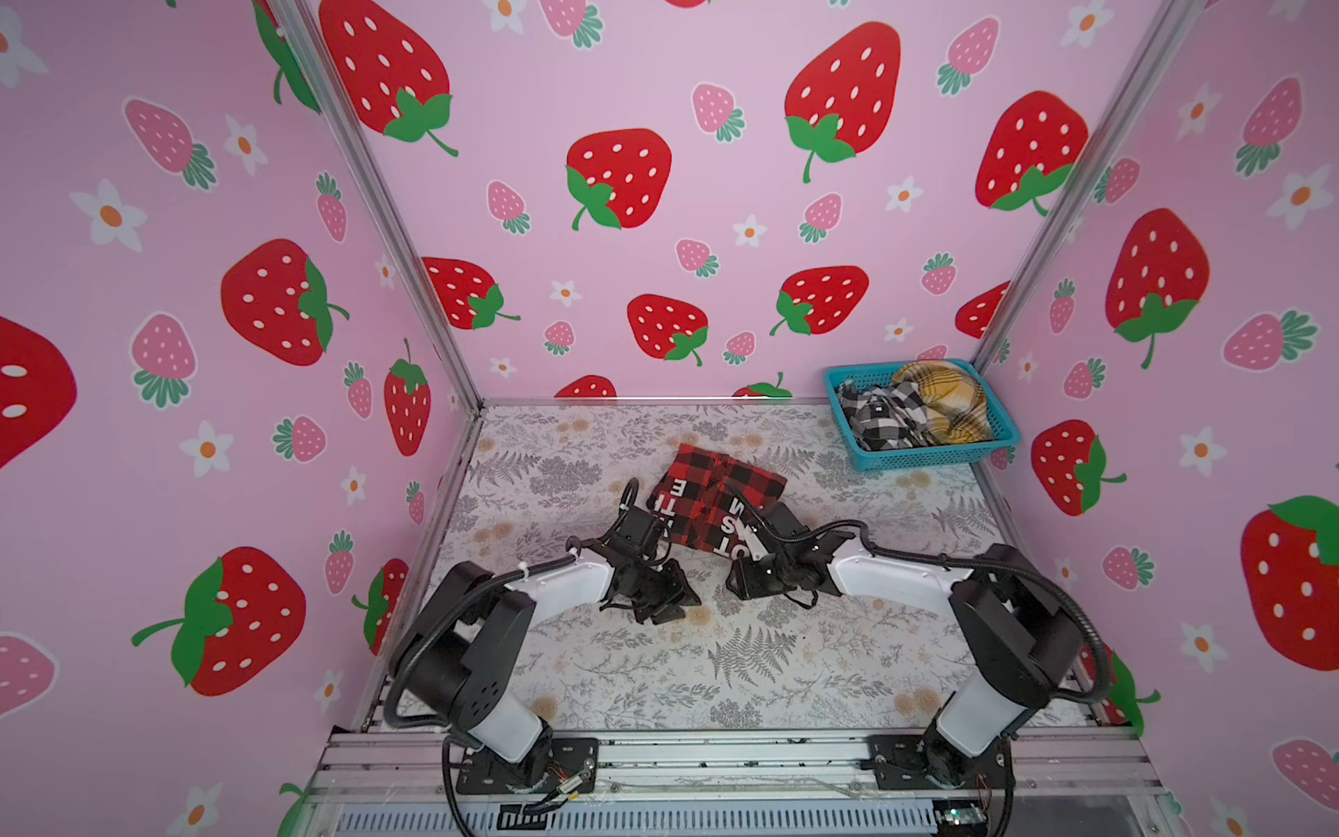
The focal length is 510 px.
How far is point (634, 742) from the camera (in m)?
0.787
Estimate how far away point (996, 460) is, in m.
1.140
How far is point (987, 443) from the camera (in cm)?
107.0
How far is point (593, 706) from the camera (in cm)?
81.1
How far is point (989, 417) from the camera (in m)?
1.097
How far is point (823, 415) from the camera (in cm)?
121.0
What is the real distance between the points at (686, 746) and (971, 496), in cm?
75.0
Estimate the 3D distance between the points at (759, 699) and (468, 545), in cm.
61.0
